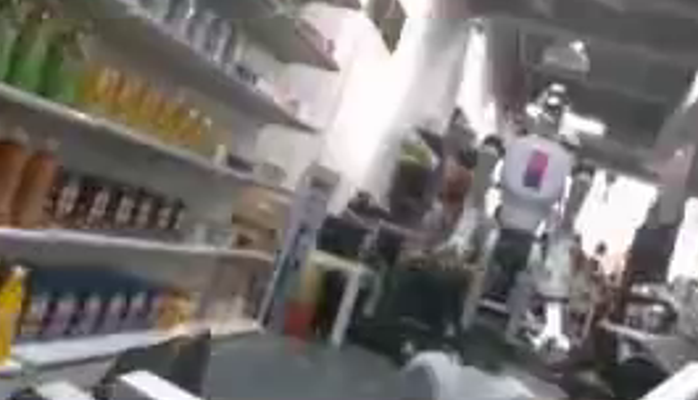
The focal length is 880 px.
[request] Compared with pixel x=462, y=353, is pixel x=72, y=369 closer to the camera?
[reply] Yes
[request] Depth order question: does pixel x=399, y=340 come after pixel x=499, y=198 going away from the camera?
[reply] Yes
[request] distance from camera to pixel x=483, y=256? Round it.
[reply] 12ft
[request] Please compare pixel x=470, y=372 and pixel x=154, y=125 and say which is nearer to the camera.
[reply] Pixel x=154, y=125
